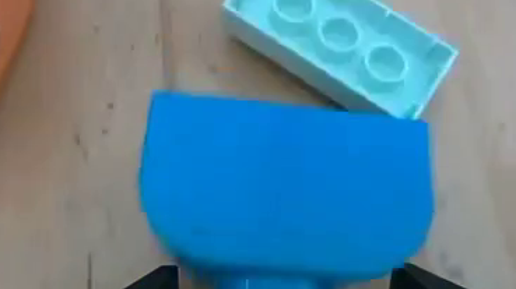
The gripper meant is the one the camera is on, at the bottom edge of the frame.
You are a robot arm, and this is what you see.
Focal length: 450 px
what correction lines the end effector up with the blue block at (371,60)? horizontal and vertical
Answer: right: 1.1 in, then up: 1.9 in
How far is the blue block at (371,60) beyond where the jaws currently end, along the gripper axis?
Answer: roughly 1.5 in
